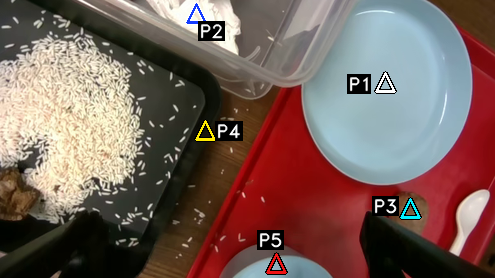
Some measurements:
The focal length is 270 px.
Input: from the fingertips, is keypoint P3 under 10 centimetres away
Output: no
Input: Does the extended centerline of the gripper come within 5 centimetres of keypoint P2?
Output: no
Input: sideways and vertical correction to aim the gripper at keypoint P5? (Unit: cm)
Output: 3.6 centimetres right, then 12.8 centimetres down
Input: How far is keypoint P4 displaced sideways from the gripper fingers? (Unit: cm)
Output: 2.6 centimetres left
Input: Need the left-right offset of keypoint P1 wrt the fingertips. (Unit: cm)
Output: 15.7 centimetres right
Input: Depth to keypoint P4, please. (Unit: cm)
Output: 24.3 centimetres
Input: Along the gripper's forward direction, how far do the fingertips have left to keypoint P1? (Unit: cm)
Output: 19.7 centimetres
